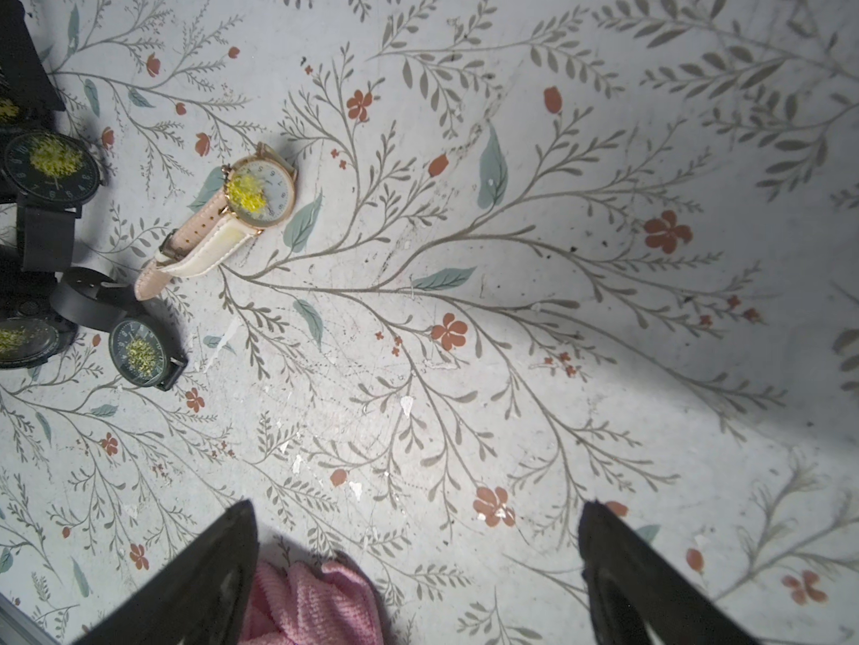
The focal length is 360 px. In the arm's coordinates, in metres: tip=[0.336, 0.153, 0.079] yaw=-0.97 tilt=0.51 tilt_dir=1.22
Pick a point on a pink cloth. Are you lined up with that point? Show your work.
Pink cloth: pixel (301, 608)
Spot straight below the gripper: (475, 428)
Error right in the image ≈ -0.081 m
Error up in the image ≈ -0.088 m
Image right, in the arm's axes = (cos(yaw), sin(yaw)) = (cos(-0.97), sin(-0.97)) = (0.565, -0.825)
Image up, in the arm's axes = (-sin(yaw), cos(yaw)) = (0.825, 0.565)
Move = error right × image right + error up × image up = -0.081 × (0.565, -0.825) + (-0.088) × (0.825, 0.565) = (-0.118, 0.017) m
Goal = tip + move = (0.336, 0.153) + (-0.118, 0.017) = (0.218, 0.170) m
Distance to move = √((-0.118)² + 0.017²) = 0.119 m
Lined up (within 0.02 m)? 0.119 ≥ 0.02, so no
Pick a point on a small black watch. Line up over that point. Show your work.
Small black watch: pixel (94, 301)
Spot straight below the gripper: (475, 428)
Error right in the image ≈ -0.212 m
Error up in the image ≈ 0.051 m
Image right, in the arm's axes = (cos(yaw), sin(yaw)) = (cos(-0.97), sin(-0.97)) = (0.565, -0.825)
Image up, in the arm's axes = (-sin(yaw), cos(yaw)) = (0.825, 0.565)
Move = error right × image right + error up × image up = -0.212 × (0.565, -0.825) + 0.051 × (0.825, 0.565) = (-0.078, 0.204) m
Goal = tip + move = (0.336, 0.153) + (-0.078, 0.204) = (0.258, 0.357) m
Distance to move = √((-0.078)² + 0.204²) = 0.218 m
Lined up already (within 0.02 m)? 0.218 ≥ 0.02, so no
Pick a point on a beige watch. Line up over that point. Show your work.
Beige watch: pixel (255, 200)
Spot straight below the gripper: (475, 428)
Error right in the image ≈ -0.102 m
Error up in the image ≈ 0.098 m
Image right, in the arm's axes = (cos(yaw), sin(yaw)) = (cos(-0.97), sin(-0.97)) = (0.565, -0.825)
Image up, in the arm's axes = (-sin(yaw), cos(yaw)) = (0.825, 0.565)
Move = error right × image right + error up × image up = -0.102 × (0.565, -0.825) + 0.098 × (0.825, 0.565) = (0.023, 0.140) m
Goal = tip + move = (0.336, 0.153) + (0.023, 0.140) = (0.359, 0.293) m
Distance to move = √(0.023² + 0.140²) = 0.142 m
Lined up already (within 0.02 m)? 0.142 ≥ 0.02, so no
